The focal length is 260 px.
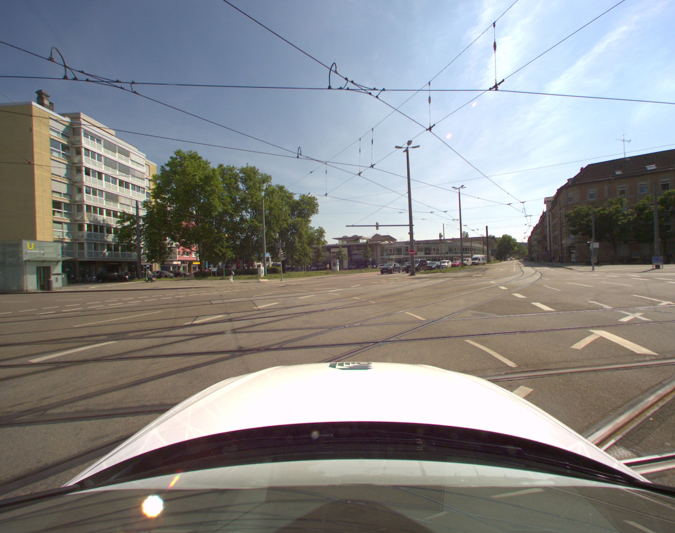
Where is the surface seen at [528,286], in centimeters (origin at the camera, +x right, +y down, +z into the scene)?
(1017, 107, 1354)

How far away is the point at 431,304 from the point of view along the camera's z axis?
29.8ft

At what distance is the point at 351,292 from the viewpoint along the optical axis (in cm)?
1398

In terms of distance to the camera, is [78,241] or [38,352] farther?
[78,241]

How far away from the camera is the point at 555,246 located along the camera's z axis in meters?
69.3

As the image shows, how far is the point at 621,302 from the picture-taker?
26.7 feet

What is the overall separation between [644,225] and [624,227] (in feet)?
13.6

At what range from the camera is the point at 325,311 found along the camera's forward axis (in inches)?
349

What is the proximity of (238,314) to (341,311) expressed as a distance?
341cm

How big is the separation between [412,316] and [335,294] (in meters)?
6.65

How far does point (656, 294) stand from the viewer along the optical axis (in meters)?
9.28

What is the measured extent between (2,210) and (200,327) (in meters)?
47.8

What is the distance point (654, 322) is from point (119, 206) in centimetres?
5914

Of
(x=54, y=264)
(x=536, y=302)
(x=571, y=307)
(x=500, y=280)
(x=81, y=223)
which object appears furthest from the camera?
(x=81, y=223)

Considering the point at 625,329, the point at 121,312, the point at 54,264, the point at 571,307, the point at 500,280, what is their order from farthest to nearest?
the point at 54,264 > the point at 500,280 > the point at 121,312 > the point at 571,307 > the point at 625,329

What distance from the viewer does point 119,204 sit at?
44.3 meters

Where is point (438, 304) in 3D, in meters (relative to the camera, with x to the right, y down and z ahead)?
(3.55, 1.33, 9.03)

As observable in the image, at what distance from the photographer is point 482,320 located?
21.4 feet

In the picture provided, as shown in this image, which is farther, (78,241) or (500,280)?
(78,241)

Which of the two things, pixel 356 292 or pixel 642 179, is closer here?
pixel 356 292

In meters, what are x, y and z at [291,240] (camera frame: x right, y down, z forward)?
(-8.70, -4.82, 50.30)

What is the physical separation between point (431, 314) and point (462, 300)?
3.13 meters

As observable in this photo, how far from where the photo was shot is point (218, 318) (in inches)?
329
